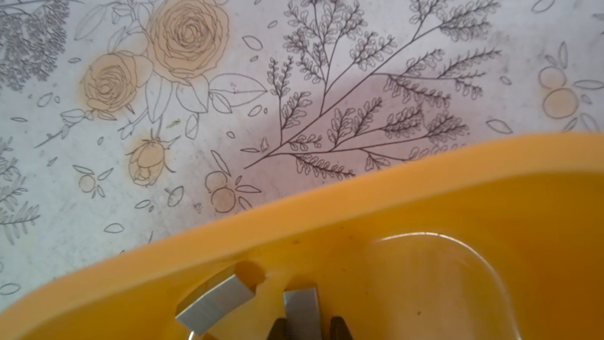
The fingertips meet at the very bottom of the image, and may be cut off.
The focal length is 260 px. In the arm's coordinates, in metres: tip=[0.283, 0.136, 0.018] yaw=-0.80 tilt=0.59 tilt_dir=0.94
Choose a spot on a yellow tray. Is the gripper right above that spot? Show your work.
Yellow tray: at (493, 261)
Spot straight below the gripper: (306, 332)
Gap right in the picture ≈ 0.069 m
Gap up in the picture ≈ 0.025 m
Picture right, in the arm's axes = (cos(yaw), sin(yaw)) = (cos(-0.80), sin(-0.80)) = (0.697, -0.717)
Picture up, in the arm's axes = (-sin(yaw), cos(yaw)) = (0.717, 0.697)
Move = gap right × picture right + gap up × picture up = 0.069 × (0.697, -0.717) + 0.025 × (0.717, 0.697) = (0.066, -0.032) m
New position = tip + move = (0.283, 0.136) + (0.066, -0.032) = (0.349, 0.104) m
Length of the move = √(0.066² + (-0.032)²) = 0.073 m
Lined up (within 0.02 m)? 0.073 ≥ 0.02, so no
